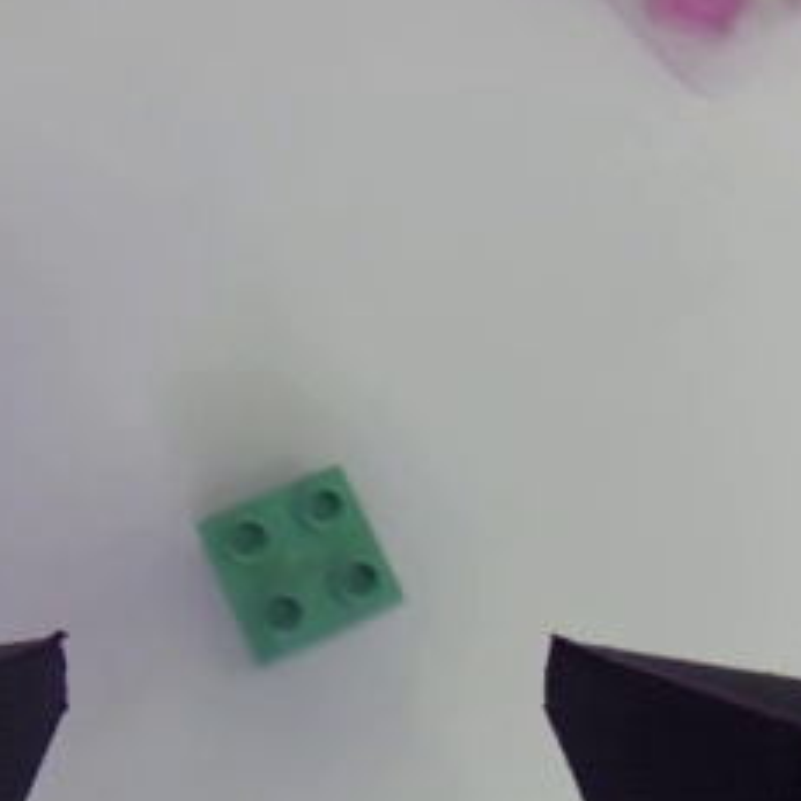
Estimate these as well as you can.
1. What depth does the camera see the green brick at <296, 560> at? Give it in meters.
I'd estimate 0.159 meters.
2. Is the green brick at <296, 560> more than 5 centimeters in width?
nope
